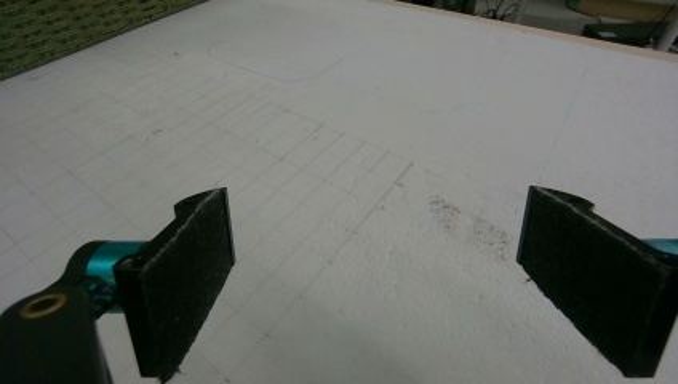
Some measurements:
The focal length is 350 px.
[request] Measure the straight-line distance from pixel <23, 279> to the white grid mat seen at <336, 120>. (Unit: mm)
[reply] 215 millimetres
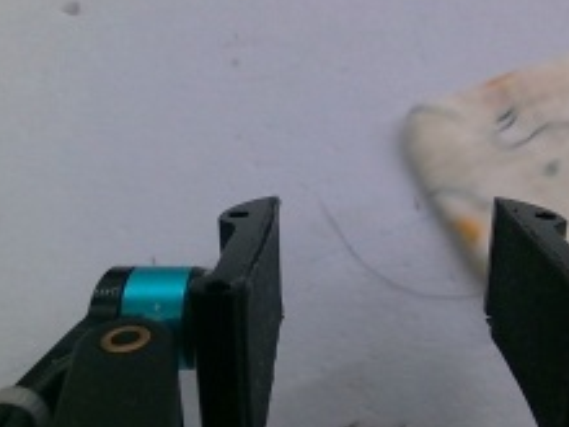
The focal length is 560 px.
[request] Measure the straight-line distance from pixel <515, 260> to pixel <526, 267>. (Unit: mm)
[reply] 4 millimetres
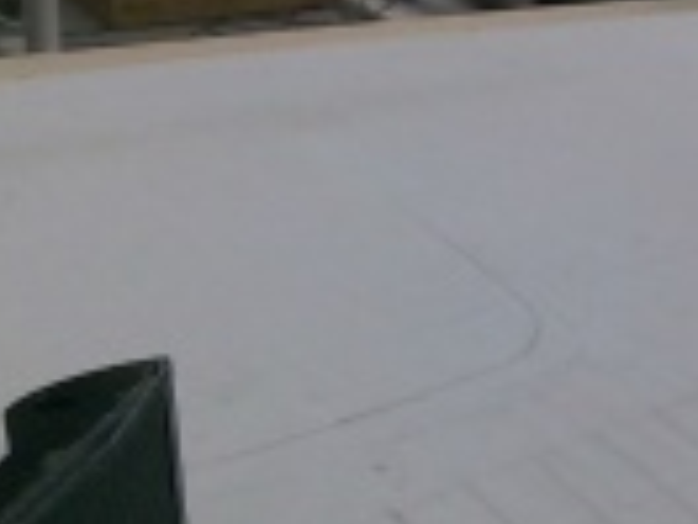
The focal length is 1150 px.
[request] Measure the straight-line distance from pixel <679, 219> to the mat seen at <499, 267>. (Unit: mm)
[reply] 79 millimetres
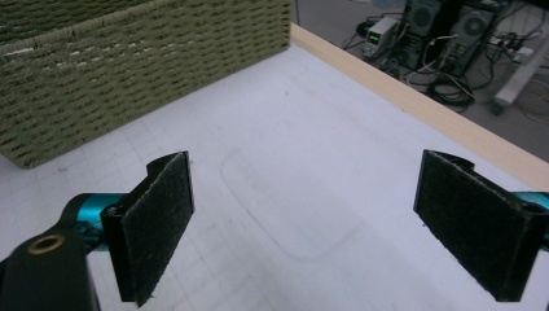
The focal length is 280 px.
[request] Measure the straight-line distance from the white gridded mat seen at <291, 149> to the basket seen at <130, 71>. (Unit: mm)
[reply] 197 millimetres
